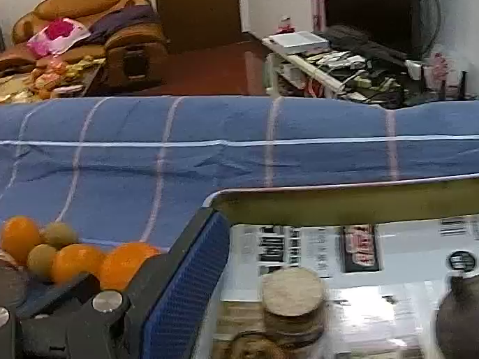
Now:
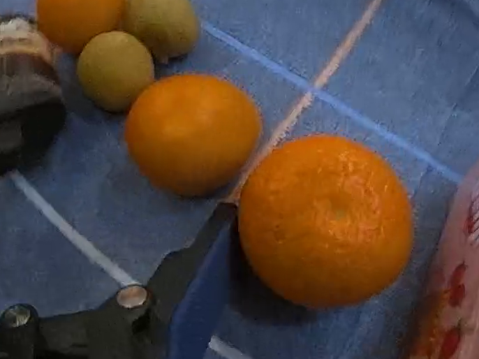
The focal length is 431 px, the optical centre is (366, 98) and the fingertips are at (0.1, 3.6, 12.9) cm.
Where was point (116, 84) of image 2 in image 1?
[45, 264]
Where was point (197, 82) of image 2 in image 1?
[74, 246]
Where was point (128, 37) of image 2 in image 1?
[45, 245]
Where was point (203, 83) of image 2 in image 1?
[77, 246]
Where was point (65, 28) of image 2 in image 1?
[16, 249]
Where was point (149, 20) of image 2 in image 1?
[53, 237]
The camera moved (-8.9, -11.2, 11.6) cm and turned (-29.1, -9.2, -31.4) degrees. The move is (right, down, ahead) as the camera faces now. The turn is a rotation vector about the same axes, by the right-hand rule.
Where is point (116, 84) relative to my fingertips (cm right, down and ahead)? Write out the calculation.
Same point in image 1: (45, 264)
Lens distortion: noticeable, but triangulation still works here
Without the rotation = (45, 264) rotated by (29.1, 9.2, 31.4) degrees = (153, -117)
Shift in y = -117 − 84 = -201 px
Pixels from centre = -117 − 98 = -215 px
Depth = (focal length × move down − pixels from centre × move ahead) / shift = (431 × (-11.2) − (-215) × 11.6) / (-201) = (-4827.2 − (-2494)) / (-201) = -2333.2 / (-201) = 11.6 cm
Right of the camera ≈ -7.7 cm
Down from the camera ≈ -0.4 cm
Offset = (right, down, depth) − fingertips = (-7.7, -0.4, 11.6) − (0.1, 3.6, 12.9) = (-7.8, -4.0, -1.3) cm
Between the fingers? no
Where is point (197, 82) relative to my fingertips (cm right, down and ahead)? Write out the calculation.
Same point in image 1: (74, 246)
Lens distortion: noticeable, but triangulation still works here
Without the rotation = (74, 246) rotated by (29.1, 9.2, 31.4) degrees = (180, -120)
Shift in y = -120 − 82 = -202 px
Pixels from centre = -120 − 98 = -218 px
Depth = (focal length × move down − pixels from centre × move ahead) / shift = (431 × (-11.2) − (-218) × 11.6) / (-202) = (-4827.2 − (-2528.8)) / (-202) = -2298.4 / (-202) = 11.4 cm
Right of the camera ≈ -4.7 cm
Down from the camera ≈ -0.4 cm
Offset = (right, down, depth) − fingertips = (-4.7, -0.4, 11.4) − (0.1, 3.6, 12.9) = (-4.8, -4.0, -1.5) cm
Between the fingers? no
